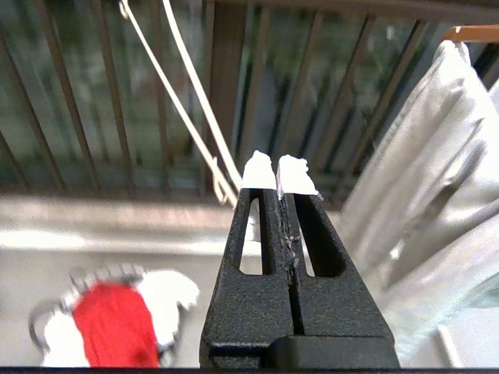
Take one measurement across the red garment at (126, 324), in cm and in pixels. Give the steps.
True size ≈ 19.5 cm
Opposite edges: (81, 334), (152, 320)
Size in the image = sqrt((152 - 81)^2 + (334 - 320)^2) = 72 px
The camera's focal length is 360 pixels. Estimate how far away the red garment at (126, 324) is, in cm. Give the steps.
Depth = focal length * true size / size in the image = 360 * 19.5 / 72 = 97.5 cm
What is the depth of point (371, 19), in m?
0.880
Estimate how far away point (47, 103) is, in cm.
106.6
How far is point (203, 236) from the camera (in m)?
1.518
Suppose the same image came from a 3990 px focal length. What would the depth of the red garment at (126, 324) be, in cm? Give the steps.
Depth = focal length * true size / size in the image = 3990 * 19.5 / 72 = 1080.6 cm
